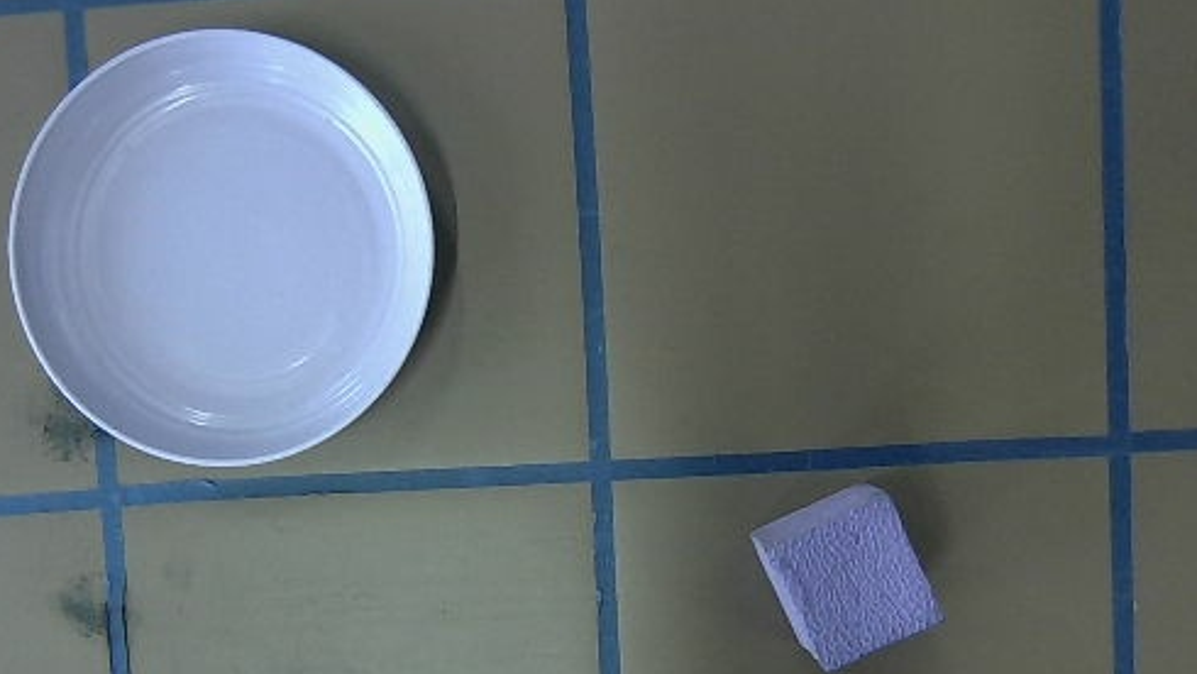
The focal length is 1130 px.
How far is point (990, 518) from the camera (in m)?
0.528
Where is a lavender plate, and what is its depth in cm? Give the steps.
Location: (223, 245)
Edge pixels: (221, 30), (221, 467)
Span in the image = 467 − 30 = 437 px
Actual span ≈ 19.9 cm
Depth = focal length × actual span ÷ span in the image = 1130 × 19.9 ÷ 437 = 51.5 cm
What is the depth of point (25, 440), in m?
0.553
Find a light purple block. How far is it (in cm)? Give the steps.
Location: (846, 577)
Edge pixels: (782, 606), (913, 546)
Span in the image = √((913 − 782)² + (606 − 546)²) = 144 px
Actual span ≈ 6.0 cm
Depth = focal length × actual span ÷ span in the image = 1130 × 6.0 ÷ 144 = 47.1 cm
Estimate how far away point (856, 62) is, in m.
0.522
